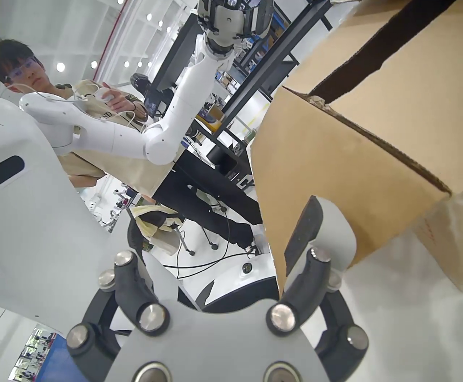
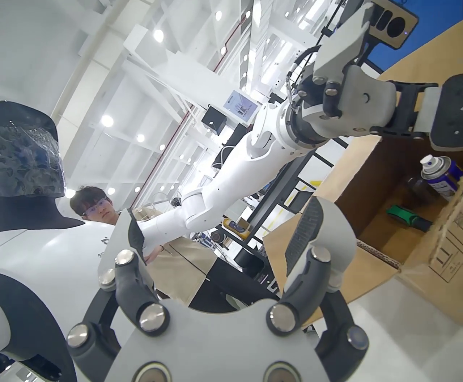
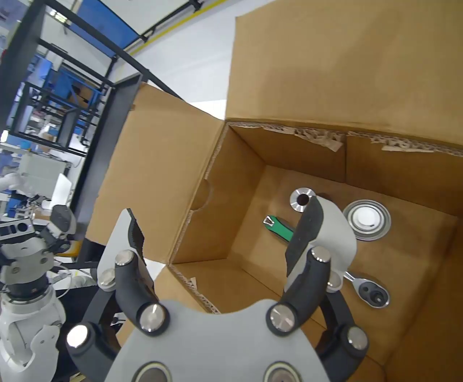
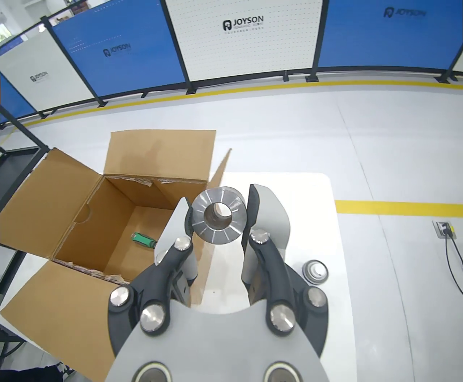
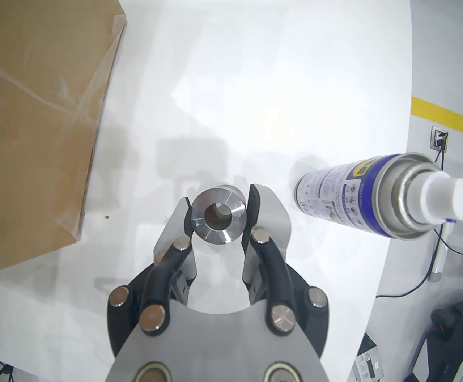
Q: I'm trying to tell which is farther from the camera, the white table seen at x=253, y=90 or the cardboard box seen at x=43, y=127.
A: white table
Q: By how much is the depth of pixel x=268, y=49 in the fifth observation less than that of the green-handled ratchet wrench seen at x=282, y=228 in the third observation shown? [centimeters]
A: 13.8
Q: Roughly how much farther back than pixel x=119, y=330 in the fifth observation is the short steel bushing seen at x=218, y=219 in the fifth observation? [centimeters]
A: 4.9
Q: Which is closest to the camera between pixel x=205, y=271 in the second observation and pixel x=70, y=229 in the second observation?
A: pixel x=70, y=229 in the second observation
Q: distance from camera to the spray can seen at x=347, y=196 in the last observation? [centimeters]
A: 10.0
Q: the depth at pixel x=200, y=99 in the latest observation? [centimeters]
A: 17.1
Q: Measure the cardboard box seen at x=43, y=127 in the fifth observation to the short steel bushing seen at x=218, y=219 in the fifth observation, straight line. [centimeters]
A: 13.8
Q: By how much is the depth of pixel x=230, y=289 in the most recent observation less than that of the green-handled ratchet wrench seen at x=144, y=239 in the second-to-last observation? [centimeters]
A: 30.8
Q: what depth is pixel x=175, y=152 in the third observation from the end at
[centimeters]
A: 24.2
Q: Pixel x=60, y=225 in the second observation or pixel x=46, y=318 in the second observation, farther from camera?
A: pixel x=60, y=225 in the second observation
